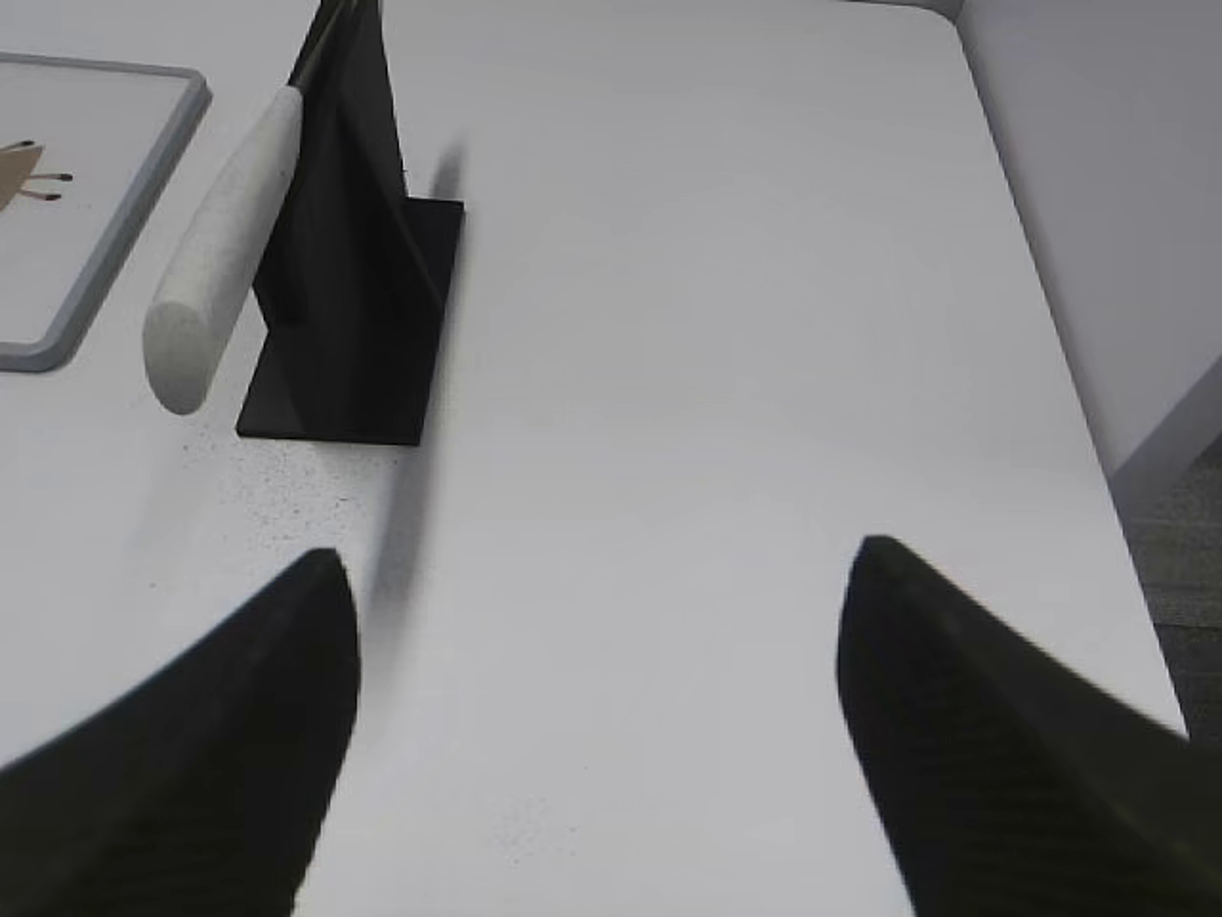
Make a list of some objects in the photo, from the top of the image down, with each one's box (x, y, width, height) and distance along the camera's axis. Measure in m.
1. black metal stand: [237, 0, 227, 445], 0.394 m
2. gray-rimmed white tray: [0, 53, 210, 320], 0.508 m
3. white cylindrical object: [143, 86, 159, 329], 0.255 m

